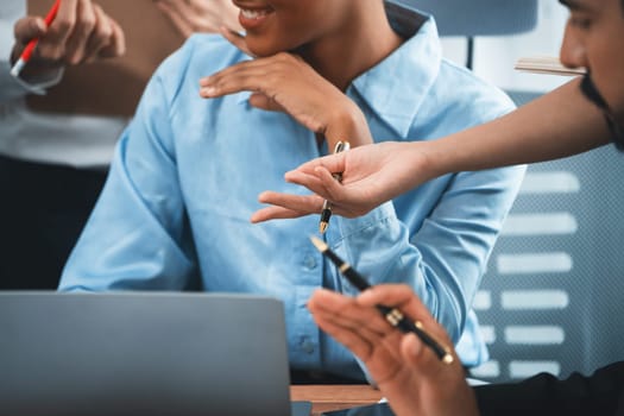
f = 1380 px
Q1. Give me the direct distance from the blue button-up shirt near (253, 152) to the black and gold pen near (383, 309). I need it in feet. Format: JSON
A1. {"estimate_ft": 1.5}

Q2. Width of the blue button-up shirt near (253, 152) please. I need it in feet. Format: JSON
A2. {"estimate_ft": 1.5}

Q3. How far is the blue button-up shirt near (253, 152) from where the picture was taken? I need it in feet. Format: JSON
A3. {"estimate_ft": 4.8}

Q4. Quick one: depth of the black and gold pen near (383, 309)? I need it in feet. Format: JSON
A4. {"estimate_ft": 3.5}

